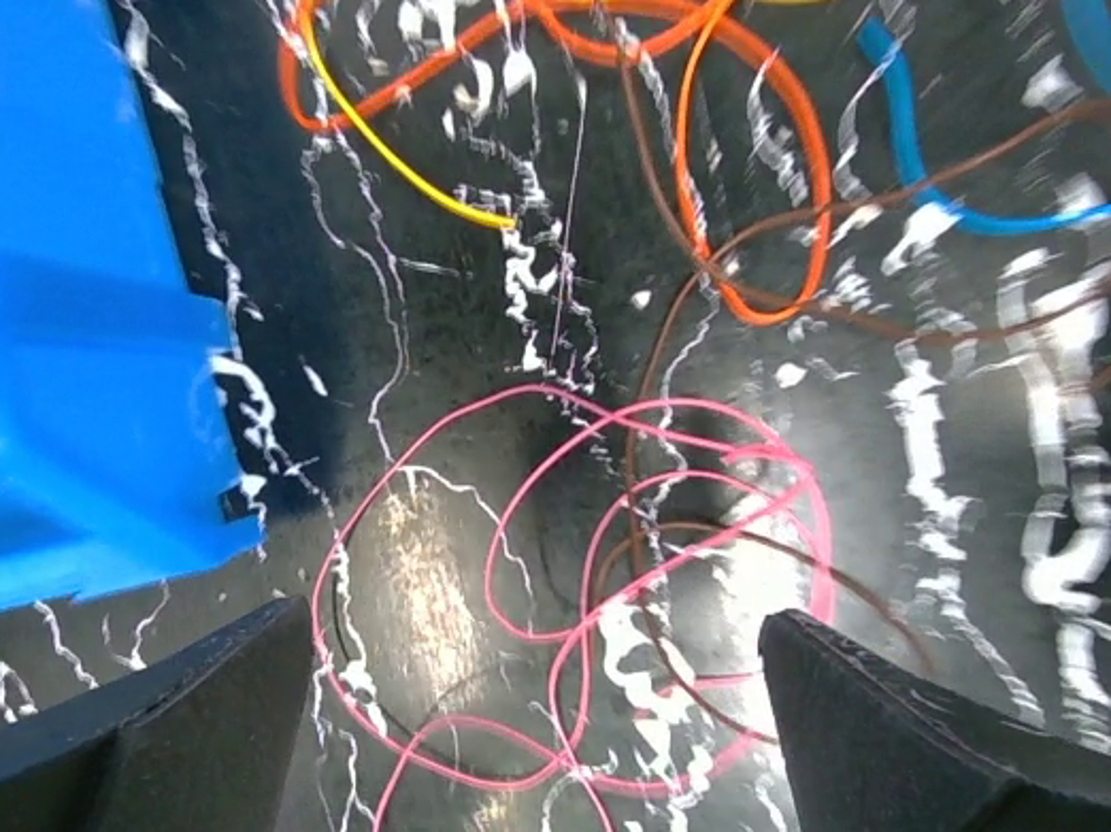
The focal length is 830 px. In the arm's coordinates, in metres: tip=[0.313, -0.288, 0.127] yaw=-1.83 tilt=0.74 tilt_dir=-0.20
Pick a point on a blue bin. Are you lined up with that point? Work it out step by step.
Blue bin: at (50, 458)
Spot straight below the gripper: (565, 537)
Gap right in the picture: about -0.099 m
Gap up in the picture: about 0.029 m
Picture right, in the arm's axes = (cos(yaw), sin(yaw)) = (cos(-1.83), sin(-1.83)) = (-0.256, -0.967)
Picture up, in the arm's axes = (-sin(yaw), cos(yaw)) = (0.967, -0.256)
Move = gap right * picture right + gap up * picture up = -0.099 * (-0.256, -0.967) + 0.029 * (0.967, -0.256) = (0.053, 0.088) m
Target = tip + move = (0.313, -0.288) + (0.053, 0.088) = (0.366, -0.200) m
Length of the move = sqrt(0.053^2 + 0.088^2) = 0.103 m
Lined up (within 0.02 m)? 0.103 >= 0.02, so no
